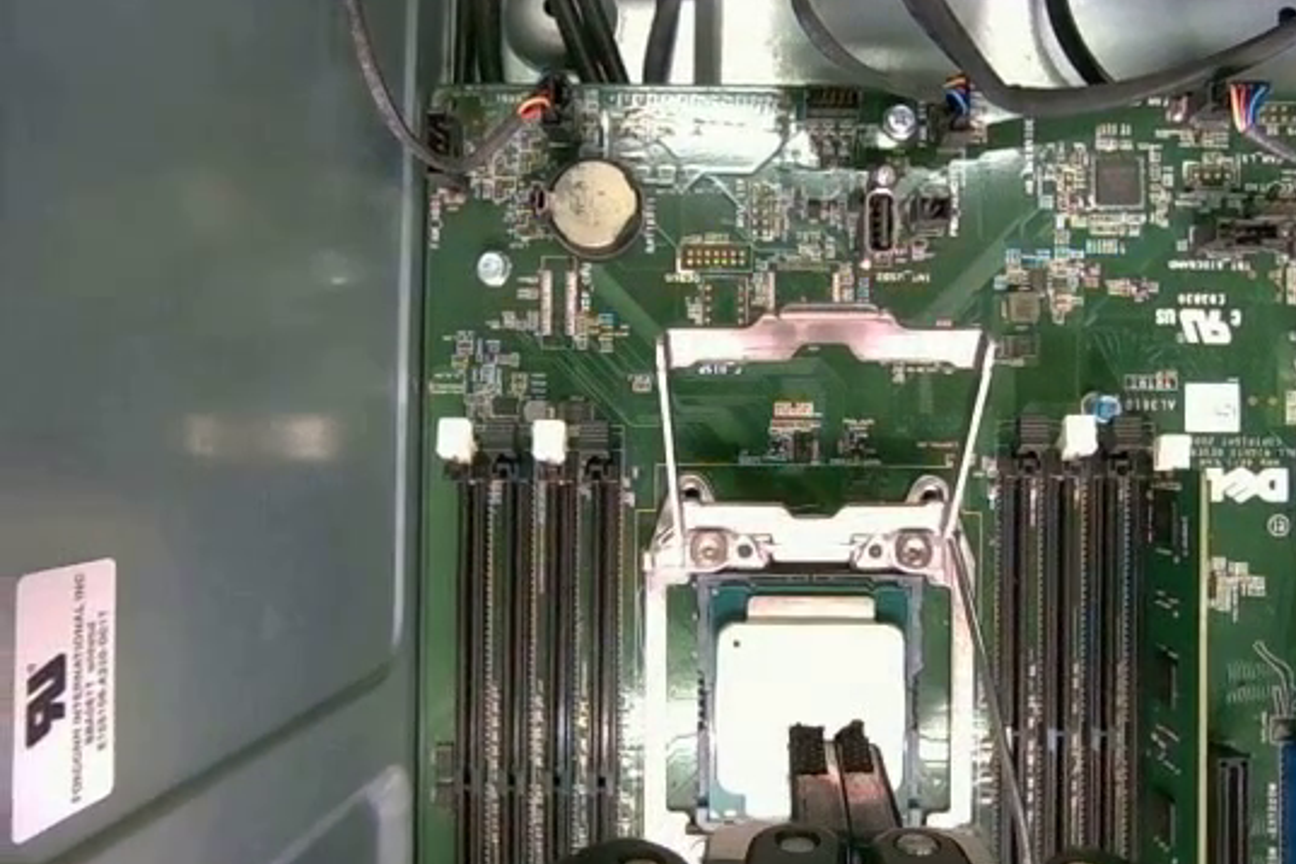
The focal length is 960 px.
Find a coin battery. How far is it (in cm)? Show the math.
Pixel: (594, 203)
Edges: (559, 171), (631, 243)
Size in the image = √((631 - 559)² + (243 - 171)²) = 102 px
True size ≈ 2.3 cm
Distance = focal length · true size / size in the image = 960 · 2.3 / 102 = 21.6 cm
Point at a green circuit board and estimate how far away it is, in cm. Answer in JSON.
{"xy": [1099, 314], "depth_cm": 22.9}
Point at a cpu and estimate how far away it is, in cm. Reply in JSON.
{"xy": [807, 676], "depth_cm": 21.8}
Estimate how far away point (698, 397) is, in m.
0.228
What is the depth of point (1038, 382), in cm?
22.8
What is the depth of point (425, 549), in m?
0.225
